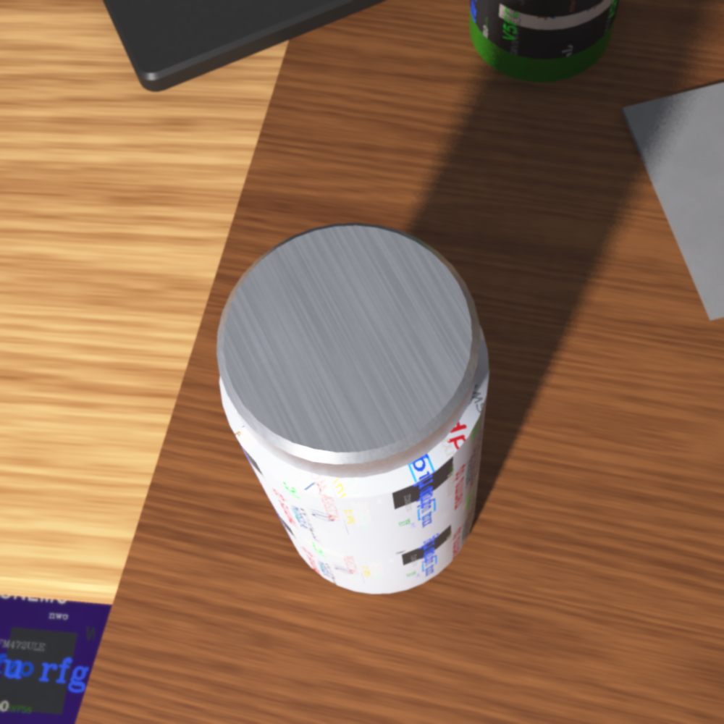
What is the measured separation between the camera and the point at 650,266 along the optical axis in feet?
1.356

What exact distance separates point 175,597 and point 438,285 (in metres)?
0.177

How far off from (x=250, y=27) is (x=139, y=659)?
0.859 ft

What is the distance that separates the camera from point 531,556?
37.3 centimetres

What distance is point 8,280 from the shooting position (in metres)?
0.432

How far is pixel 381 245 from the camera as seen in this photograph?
260mm

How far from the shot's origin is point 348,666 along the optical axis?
0.363 m

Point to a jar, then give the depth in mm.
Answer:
(359, 400), 245 mm

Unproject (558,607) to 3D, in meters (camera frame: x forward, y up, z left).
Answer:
(0.366, -0.083, -0.067)

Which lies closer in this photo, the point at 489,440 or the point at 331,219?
the point at 489,440

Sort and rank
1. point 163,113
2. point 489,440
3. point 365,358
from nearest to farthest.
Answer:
point 365,358, point 489,440, point 163,113

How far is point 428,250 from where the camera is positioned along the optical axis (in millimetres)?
259

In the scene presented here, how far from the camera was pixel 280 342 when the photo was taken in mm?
252

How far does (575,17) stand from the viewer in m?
0.415

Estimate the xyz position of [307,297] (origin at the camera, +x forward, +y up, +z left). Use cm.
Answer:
(25.6, 1.5, 1.3)

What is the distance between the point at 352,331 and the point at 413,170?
0.200 metres

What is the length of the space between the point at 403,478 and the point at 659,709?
154 mm

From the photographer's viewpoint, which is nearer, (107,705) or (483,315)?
(107,705)
